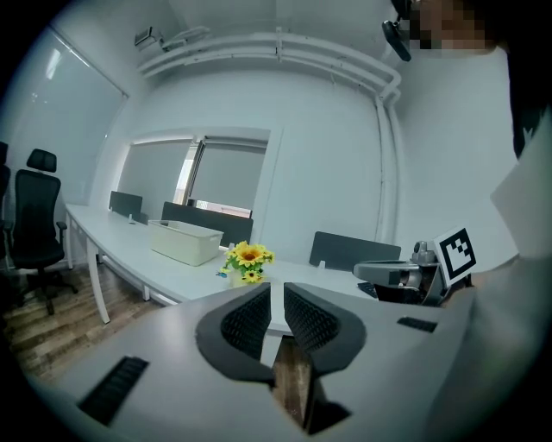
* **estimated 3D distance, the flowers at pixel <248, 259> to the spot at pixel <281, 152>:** 88.1 centimeters.
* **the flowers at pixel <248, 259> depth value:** 40.6 centimeters.
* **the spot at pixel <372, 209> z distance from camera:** 96.5 centimeters.
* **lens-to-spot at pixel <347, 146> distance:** 97.9 centimeters.
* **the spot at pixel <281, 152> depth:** 96.6 centimeters.
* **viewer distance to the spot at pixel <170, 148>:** 109.8 centimeters.
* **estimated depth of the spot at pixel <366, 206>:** 96.5 centimeters.
